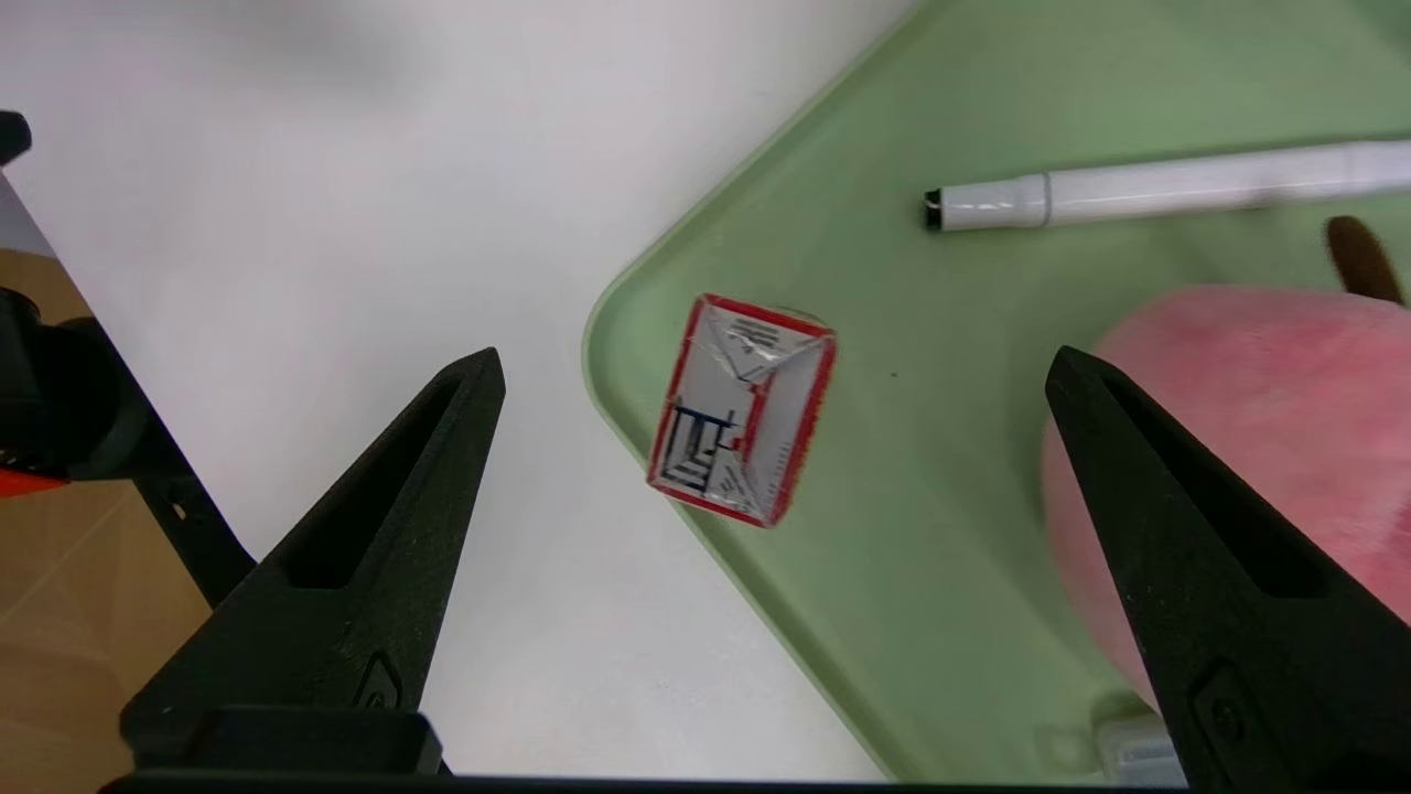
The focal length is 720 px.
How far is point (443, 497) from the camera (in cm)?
9.4
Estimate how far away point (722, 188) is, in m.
0.256
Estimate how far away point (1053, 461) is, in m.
0.191
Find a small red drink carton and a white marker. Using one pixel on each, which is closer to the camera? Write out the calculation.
Small red drink carton: pixel (742, 409), depth ~ 16.3 cm
White marker: pixel (1158, 188), depth ~ 21.6 cm
Compare the depths: 16.3 < 21.6
Answer: small red drink carton
